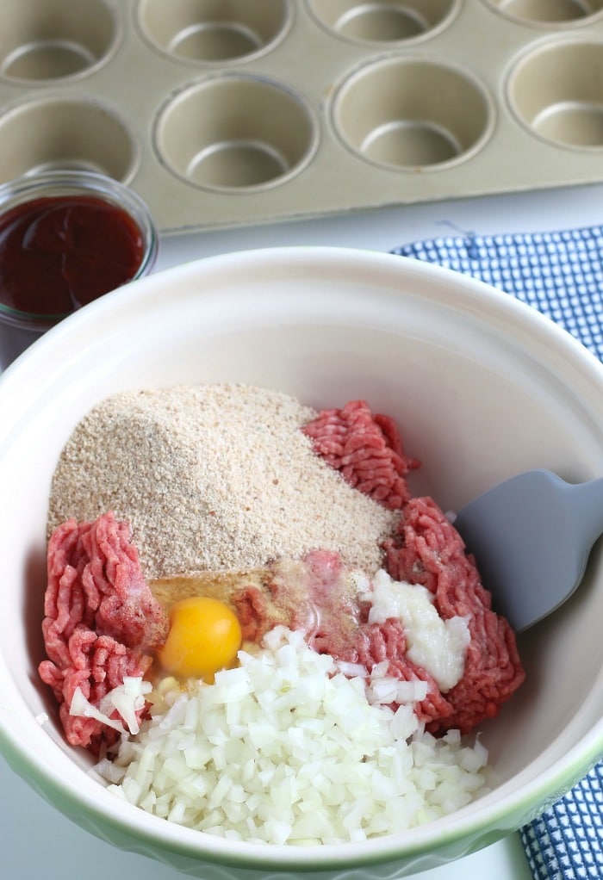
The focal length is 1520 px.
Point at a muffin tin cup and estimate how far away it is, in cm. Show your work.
Pixel: (235, 133)
Edge pixels: (154, 134), (316, 133)
Size in pixels = sqrt((316 - 154)**2 + (134 - 133)**2) = 162 px
Actual size ~ 7.9 cm
Distance = focal length * actual size / size in pixels = 1520 * 7.9 / 162 = 74.1 cm
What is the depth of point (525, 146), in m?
0.702
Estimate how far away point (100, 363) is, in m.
0.526
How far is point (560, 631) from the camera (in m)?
0.504
